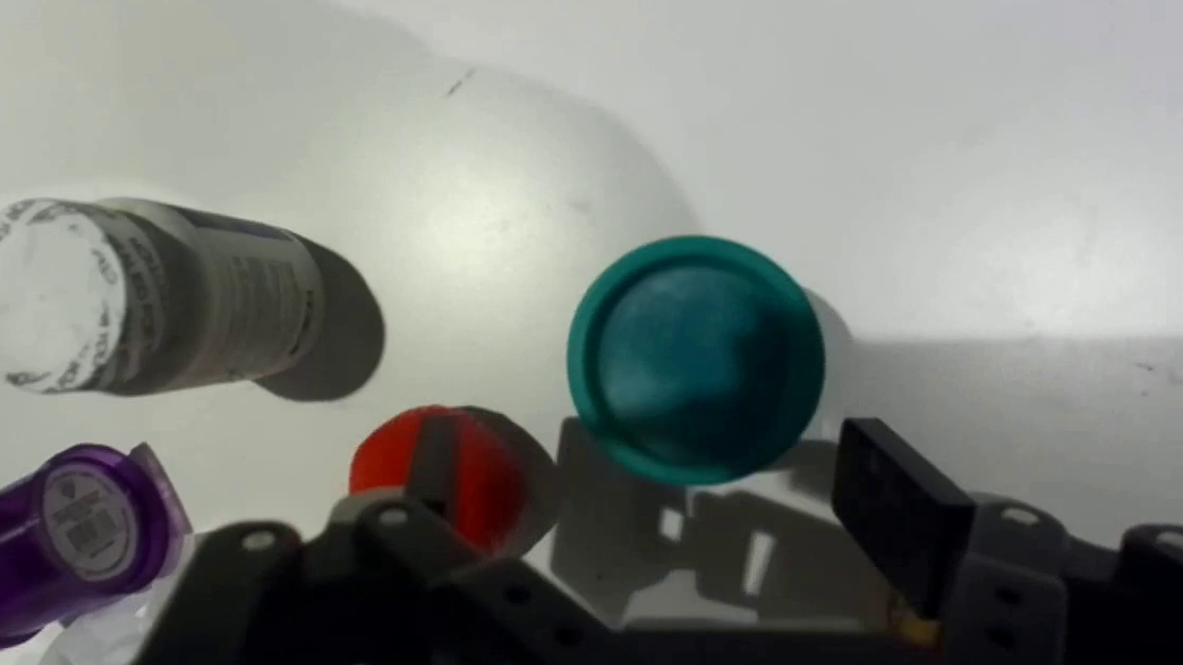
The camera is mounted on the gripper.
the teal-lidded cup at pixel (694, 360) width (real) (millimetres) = 51
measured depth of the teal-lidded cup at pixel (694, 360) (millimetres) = 158
